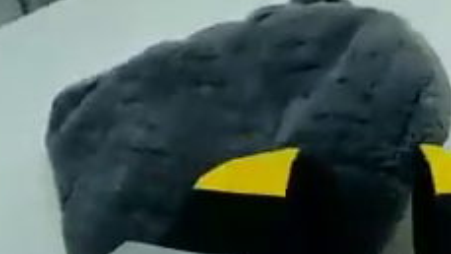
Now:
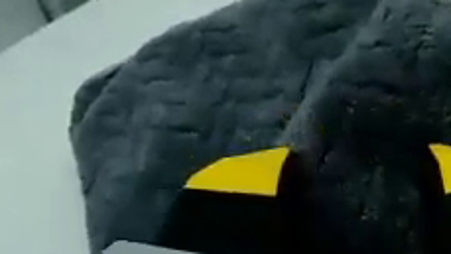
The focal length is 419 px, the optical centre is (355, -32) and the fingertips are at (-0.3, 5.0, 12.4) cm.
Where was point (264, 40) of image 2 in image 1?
[242, 74]
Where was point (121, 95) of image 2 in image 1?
[99, 111]
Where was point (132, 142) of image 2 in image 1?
[109, 161]
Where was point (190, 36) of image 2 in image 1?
[170, 61]
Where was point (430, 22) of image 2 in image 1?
[394, 65]
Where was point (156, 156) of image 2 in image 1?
[133, 177]
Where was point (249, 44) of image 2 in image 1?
[227, 76]
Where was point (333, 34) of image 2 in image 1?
[307, 72]
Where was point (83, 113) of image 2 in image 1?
[61, 122]
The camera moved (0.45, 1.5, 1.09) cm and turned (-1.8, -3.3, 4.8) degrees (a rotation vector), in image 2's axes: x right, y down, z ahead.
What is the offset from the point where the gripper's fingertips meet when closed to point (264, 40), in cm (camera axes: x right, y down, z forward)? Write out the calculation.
In image 1: (242, 74)
Lens distortion: too large to triangulate
Depth by eye ≈ 20.0 cm
Right of the camera = (x - centre x) * depth / focal length = (264 - 355) * 20.0 / 419 = -4.3 cm
Down from the camera = (y - centre y) * depth / focal length = (40 - (-32)) * 20.0 / 419 = 3.4 cm
Offset = (right, down, depth) - fingertips = (-4.3, 3.4, 20.0) - (-0.3, 5.0, 12.4) = (-4.0, -1.6, 7.6) cm
Between the fingers? no
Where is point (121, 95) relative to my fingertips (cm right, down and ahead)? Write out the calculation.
In image 1: (99, 111)
Lens distortion: too large to triangulate
Depth by eye ≈ 21.5 cm
Right of the camera ≈ -14.1 cm
Down from the camera ≈ 7.6 cm
Offset = (right, down, depth) - fingertips = (-14.1, 7.6, 21.5) - (-0.3, 5.0, 12.4) = (-13.8, 2.6, 9.1) cm
Between the fingers? no
